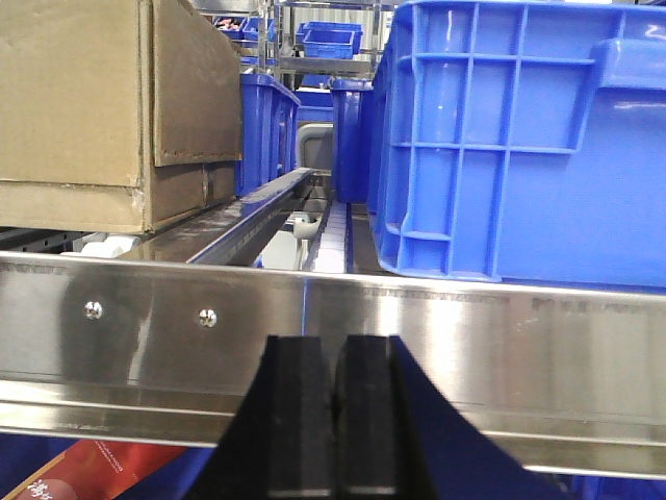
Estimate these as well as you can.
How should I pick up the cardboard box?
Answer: Support it from below with both hands
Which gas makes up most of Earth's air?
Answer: Nitrogen
What's the distance to point (535, 223) from the camera position? In inches, please. Digits only.
Answer: 11.7
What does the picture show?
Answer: A cardboard box and blue plastic bins sit on a shiny metal surface, with more blue bins behind and a dark gripper in the foreground.
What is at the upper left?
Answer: A cardboard box
Is the ribbed blue plastic bin near (520, 136) nearer to the point the photo was taken from than point (44, 161)? Write 1 for yes and 0 for no.
Answer: 1
